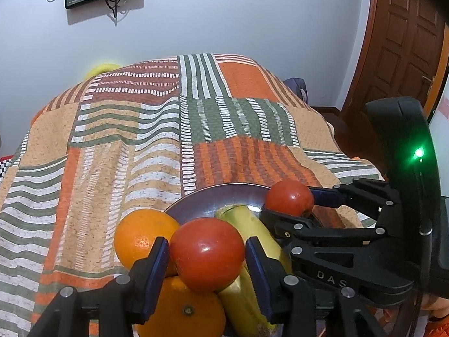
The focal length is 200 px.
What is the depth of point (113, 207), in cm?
22.1
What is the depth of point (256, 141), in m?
0.298
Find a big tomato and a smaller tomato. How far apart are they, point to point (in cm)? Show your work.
Big tomato: at (206, 247), depth ≈ 10.8 cm
Smaller tomato: at (289, 196), depth ≈ 16.5 cm
Difference in the image plane ≈ 7.7 cm
Depth difference = 16.5 − 10.8 = 5.7 cm
Straight-line distance = √(difference in the image plane² + depth difference²) = √(7.7² + 5.7²) = 9.6 cm
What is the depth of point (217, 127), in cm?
30.8
